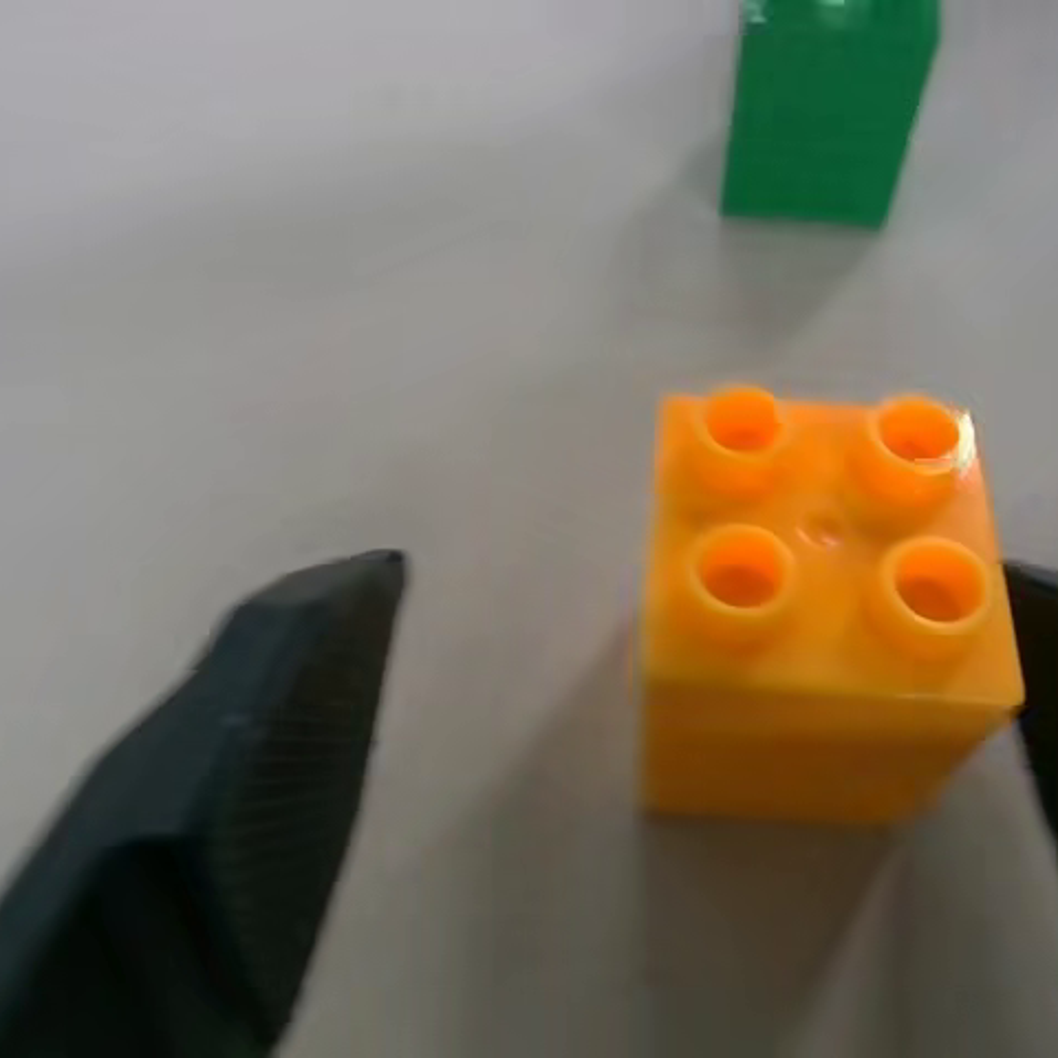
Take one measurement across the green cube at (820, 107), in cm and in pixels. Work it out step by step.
True span ≈ 3.0 cm
Edges: (734, 97), (915, 118)
Span in the image = √((915 − 734)² + (118 − 97)²) = 182 px
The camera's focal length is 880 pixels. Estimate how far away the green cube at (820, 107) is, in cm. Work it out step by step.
Depth = focal length × true span / span in the image = 880 × 3.0 / 182 = 14.5 cm
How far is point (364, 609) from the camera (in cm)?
8.7
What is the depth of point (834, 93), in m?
0.143
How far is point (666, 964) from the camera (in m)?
0.091
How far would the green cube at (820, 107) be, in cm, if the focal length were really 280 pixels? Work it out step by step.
Depth = focal length × true span / span in the image = 280 × 3.0 / 182 = 4.6 cm
